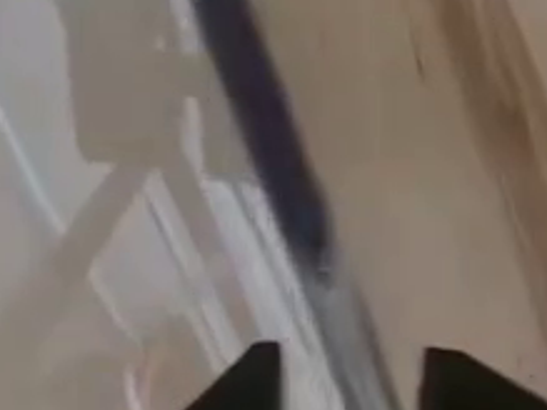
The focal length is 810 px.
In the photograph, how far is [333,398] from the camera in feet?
0.50

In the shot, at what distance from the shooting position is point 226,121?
0.454ft

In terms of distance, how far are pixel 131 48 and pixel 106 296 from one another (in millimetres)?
46

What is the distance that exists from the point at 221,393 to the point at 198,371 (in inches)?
2.74

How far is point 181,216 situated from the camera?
144mm

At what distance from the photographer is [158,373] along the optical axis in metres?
0.15

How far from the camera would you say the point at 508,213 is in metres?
0.14

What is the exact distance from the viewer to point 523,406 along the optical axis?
8.2cm

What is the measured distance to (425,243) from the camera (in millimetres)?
143

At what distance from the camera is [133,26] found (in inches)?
5.30

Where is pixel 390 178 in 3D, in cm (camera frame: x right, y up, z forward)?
(2.0, 0.4, 14.0)

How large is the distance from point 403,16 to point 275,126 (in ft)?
0.09

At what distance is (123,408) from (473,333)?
68mm

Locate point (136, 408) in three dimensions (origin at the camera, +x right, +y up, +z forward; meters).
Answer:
(-0.027, -0.040, 0.156)

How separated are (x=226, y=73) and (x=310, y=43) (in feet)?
0.05

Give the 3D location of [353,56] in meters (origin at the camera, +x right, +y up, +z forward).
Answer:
(0.013, 0.024, 0.134)

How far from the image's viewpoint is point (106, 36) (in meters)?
0.14

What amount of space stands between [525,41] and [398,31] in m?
0.02
